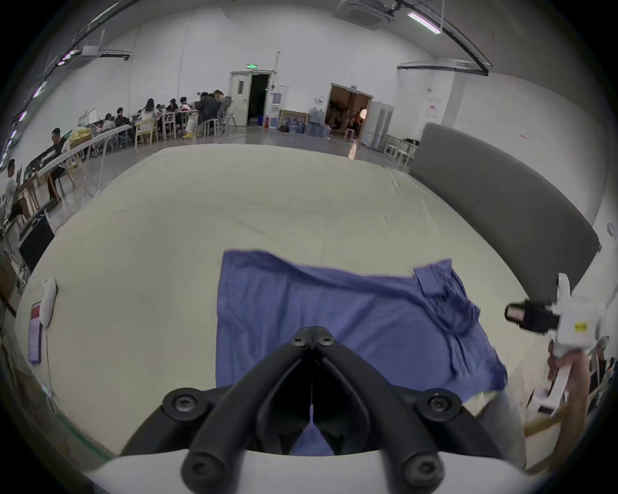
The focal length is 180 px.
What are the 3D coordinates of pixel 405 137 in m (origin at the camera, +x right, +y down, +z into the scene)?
(4.202, -4.836, 6.349)

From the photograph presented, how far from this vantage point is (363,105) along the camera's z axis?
225.29 inches

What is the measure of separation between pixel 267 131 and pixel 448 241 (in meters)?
6.08

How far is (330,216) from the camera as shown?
21.02 inches

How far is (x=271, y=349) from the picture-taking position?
232 millimetres

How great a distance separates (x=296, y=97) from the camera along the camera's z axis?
5.02 meters

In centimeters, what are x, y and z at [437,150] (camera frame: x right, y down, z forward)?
(94.6, -71.4, 101.1)

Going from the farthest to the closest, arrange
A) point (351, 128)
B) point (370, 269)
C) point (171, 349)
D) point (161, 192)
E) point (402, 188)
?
point (351, 128), point (402, 188), point (161, 192), point (370, 269), point (171, 349)

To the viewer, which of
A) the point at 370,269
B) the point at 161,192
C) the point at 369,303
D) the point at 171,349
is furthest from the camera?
the point at 161,192

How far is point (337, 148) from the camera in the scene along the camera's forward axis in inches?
184.13

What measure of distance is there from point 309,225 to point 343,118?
8.01 m

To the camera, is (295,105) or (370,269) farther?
(295,105)

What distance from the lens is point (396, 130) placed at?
616.1 cm

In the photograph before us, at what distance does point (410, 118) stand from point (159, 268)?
9096 mm

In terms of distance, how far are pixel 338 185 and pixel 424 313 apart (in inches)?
23.57

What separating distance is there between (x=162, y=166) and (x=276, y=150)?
0.69 meters

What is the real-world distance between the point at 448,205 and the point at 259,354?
4.307ft

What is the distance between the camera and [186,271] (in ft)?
0.97

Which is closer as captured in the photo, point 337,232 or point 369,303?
point 369,303

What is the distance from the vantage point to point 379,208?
0.65 metres

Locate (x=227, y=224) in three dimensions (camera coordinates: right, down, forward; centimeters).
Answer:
(-20.1, -5.6, 42.0)

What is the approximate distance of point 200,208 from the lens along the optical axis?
455 millimetres

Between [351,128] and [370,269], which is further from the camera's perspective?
[351,128]
